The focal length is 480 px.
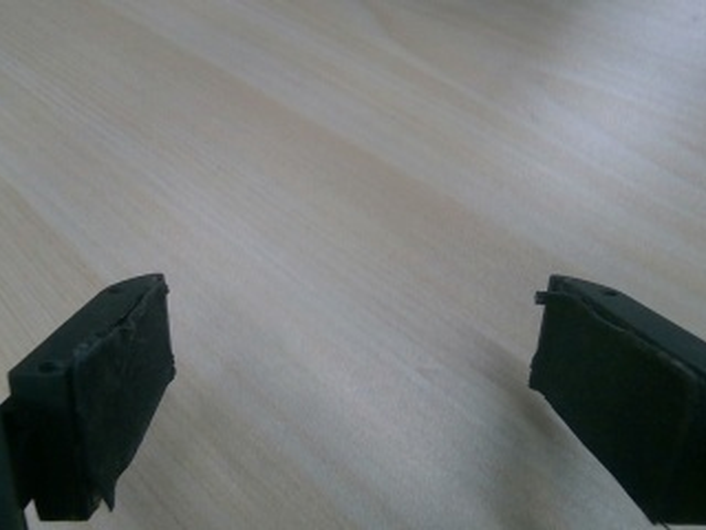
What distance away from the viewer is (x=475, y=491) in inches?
4.04

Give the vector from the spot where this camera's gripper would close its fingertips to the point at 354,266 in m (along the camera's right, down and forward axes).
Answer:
(0.002, -0.006, 0.017)

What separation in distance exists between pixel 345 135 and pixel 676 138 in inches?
4.02

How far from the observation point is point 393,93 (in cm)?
16.6

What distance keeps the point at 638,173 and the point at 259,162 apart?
0.372ft

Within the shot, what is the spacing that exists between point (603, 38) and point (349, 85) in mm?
96

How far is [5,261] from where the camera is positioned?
127 millimetres

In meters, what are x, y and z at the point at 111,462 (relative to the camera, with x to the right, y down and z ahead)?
(-0.036, 0.029, 0.068)

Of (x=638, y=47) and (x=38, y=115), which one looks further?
(x=638, y=47)

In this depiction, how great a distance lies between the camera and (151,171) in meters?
0.146

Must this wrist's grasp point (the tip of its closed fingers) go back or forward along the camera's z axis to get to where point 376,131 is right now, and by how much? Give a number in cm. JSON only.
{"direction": "forward", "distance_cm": 4.4}

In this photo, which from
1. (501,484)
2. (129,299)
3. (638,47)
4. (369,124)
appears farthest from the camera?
(638,47)

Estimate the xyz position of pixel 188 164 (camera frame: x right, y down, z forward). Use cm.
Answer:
(-5.2, -3.2, 14.8)

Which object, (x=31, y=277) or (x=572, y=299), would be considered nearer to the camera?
(x=572, y=299)

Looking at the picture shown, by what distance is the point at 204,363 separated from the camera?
0.375 feet

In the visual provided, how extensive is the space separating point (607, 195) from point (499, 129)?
0.038 m

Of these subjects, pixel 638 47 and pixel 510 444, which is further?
pixel 638 47

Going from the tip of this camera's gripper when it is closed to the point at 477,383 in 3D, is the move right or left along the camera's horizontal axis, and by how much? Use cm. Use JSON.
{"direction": "right", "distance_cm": 3.1}

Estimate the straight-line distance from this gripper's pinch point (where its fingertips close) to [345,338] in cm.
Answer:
1.3

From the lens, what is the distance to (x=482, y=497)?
0.102 m

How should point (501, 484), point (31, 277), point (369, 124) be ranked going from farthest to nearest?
point (369, 124)
point (31, 277)
point (501, 484)

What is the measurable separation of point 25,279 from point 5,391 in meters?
0.032

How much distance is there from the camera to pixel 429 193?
14.4 cm

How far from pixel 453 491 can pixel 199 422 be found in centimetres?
5.7

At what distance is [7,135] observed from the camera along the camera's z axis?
0.154 metres

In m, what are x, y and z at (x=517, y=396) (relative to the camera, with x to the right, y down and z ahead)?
(0.037, 0.030, 0.113)

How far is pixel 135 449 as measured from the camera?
0.076 metres
